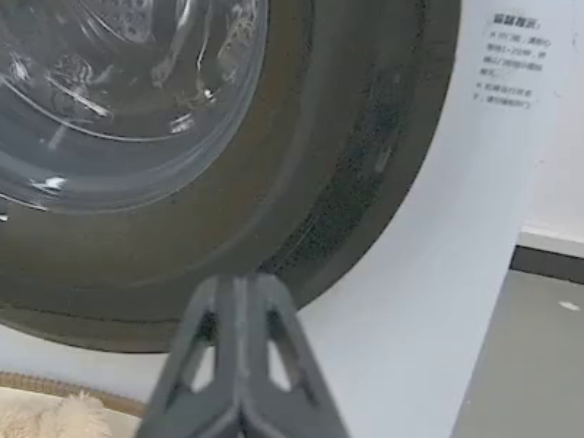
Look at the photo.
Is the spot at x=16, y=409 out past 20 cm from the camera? yes
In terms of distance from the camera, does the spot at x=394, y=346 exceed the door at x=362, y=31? yes
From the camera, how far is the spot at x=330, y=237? Maybe 0.405 m.
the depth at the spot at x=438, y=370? The spot at x=438, y=370 sits about 0.493 m away.
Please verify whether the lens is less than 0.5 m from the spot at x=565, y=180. no
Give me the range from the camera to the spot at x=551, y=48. About 0.368 m.
